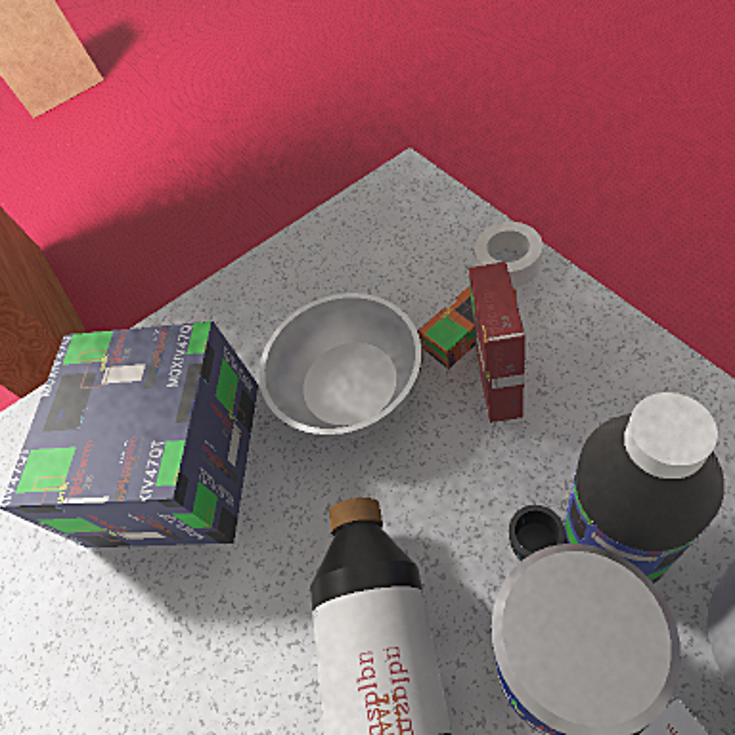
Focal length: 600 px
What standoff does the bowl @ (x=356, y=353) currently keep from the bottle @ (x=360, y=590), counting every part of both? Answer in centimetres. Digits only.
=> 5
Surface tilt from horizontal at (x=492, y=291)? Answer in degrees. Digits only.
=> 0
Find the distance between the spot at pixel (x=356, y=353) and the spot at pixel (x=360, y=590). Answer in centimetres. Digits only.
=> 19
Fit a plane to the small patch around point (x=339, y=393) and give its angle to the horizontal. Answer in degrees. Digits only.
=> 0
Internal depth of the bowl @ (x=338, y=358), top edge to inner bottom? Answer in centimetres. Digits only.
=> 3
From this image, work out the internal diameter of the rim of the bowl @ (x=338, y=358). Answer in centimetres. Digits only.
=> 10
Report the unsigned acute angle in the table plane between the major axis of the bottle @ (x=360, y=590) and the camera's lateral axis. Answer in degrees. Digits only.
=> 81
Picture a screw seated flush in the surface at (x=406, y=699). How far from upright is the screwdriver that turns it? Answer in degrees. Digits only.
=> 31
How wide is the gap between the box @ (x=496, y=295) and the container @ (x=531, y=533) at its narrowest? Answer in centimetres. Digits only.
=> 7
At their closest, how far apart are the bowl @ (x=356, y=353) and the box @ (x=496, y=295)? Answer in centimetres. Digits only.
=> 4
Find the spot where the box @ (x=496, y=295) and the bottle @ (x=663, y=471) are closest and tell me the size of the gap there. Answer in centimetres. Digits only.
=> 6
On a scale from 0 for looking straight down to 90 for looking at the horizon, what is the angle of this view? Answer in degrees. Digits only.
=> 34
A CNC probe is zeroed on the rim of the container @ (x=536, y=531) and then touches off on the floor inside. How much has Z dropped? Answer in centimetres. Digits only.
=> 2
